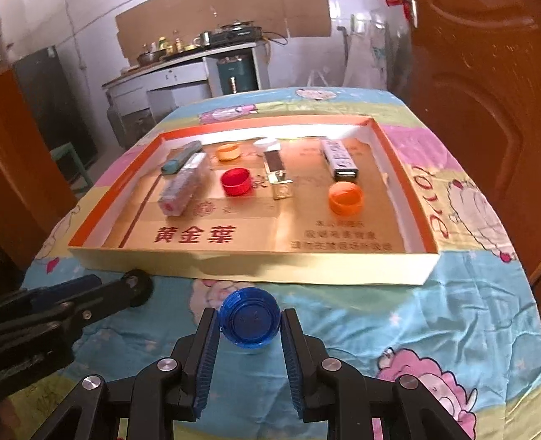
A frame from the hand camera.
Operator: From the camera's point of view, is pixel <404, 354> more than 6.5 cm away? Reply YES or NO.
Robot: YES.
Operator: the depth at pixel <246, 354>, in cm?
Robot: 13.5
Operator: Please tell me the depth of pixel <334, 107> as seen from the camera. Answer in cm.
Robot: 43.2
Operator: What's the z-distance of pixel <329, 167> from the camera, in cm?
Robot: 25.7
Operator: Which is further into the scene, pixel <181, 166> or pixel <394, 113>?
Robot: pixel <394, 113>
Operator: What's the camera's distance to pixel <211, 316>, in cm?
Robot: 10.4
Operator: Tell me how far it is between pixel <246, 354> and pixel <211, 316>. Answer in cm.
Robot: 4.9
